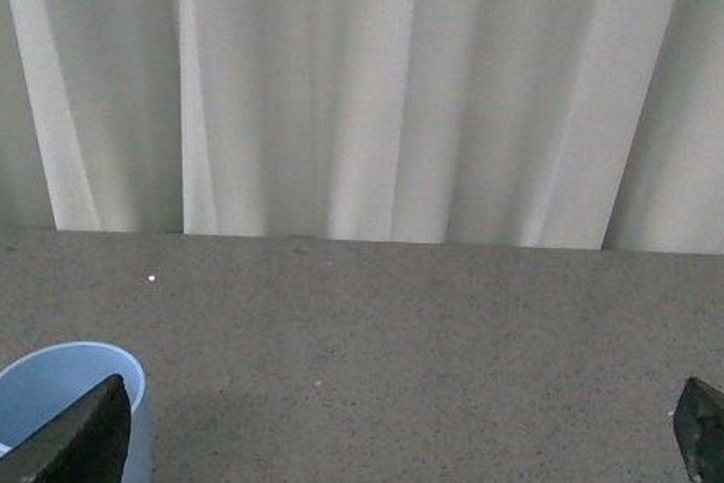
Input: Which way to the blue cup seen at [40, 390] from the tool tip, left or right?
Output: Should be left.
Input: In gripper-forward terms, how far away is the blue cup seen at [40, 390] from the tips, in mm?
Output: That'd be 199 millimetres.
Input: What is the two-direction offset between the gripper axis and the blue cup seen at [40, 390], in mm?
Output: Move 171 millimetres to the left and 171 millimetres down.
